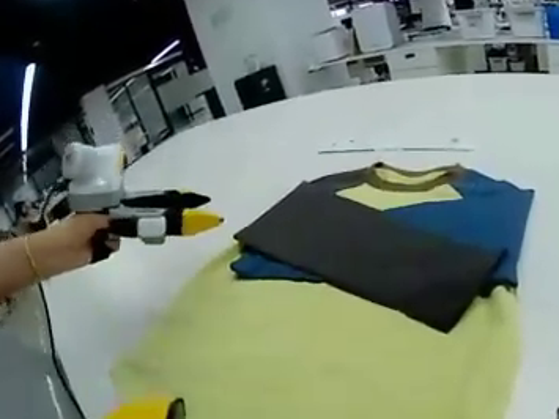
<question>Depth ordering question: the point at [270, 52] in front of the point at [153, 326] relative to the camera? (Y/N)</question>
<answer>N</answer>
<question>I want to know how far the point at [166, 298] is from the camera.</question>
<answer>about 40.3 cm</answer>
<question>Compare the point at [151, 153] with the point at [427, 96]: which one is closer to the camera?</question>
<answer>the point at [427, 96]</answer>
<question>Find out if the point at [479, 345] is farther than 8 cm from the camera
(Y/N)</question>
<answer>Y</answer>
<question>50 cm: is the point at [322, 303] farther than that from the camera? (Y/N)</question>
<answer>N</answer>
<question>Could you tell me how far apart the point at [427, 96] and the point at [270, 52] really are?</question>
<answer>about 237.9 cm</answer>
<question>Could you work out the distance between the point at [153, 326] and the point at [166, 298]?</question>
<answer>about 4.8 cm</answer>
